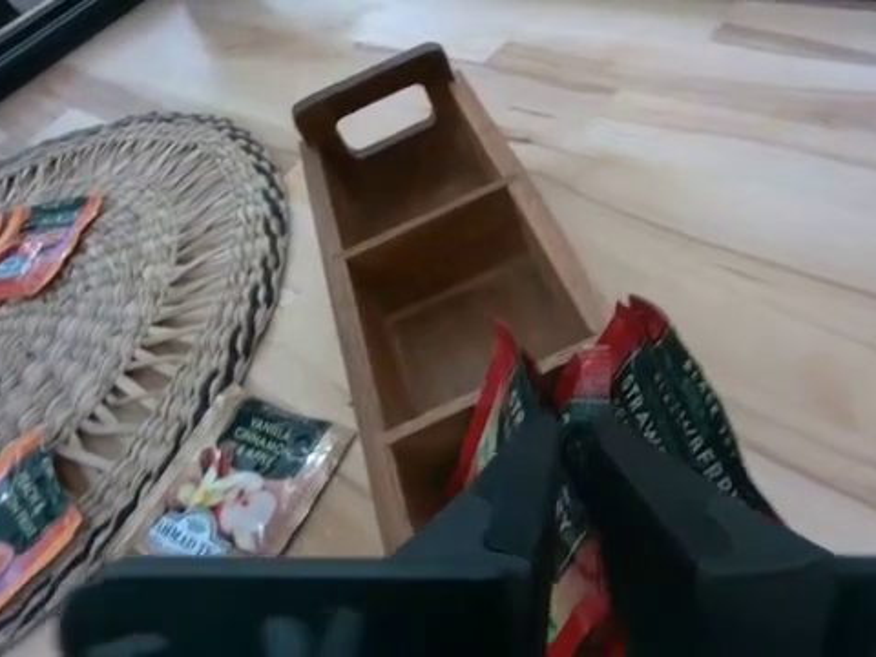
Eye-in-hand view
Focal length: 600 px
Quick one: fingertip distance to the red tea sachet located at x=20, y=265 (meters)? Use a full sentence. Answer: From the end effector fingertips to the red tea sachet located at x=20, y=265 it is 0.362 m.
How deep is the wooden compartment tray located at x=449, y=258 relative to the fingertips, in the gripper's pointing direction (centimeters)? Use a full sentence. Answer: Projected onto the approach axis, the distance from the fingertips to the wooden compartment tray located at x=449, y=258 comes to 12.1 cm.
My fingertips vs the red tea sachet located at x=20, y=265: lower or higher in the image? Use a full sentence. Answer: In the image, the fingertips appear lower than the red tea sachet located at x=20, y=265.
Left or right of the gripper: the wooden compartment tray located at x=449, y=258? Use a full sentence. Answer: Relative to the gripper, the wooden compartment tray located at x=449, y=258 is on the left.
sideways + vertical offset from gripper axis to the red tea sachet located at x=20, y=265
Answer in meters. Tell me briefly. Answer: Go 0.285 m to the left and 0.025 m down.
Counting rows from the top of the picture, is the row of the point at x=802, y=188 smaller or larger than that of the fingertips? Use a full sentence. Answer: The row number is smaller for the point at x=802, y=188.
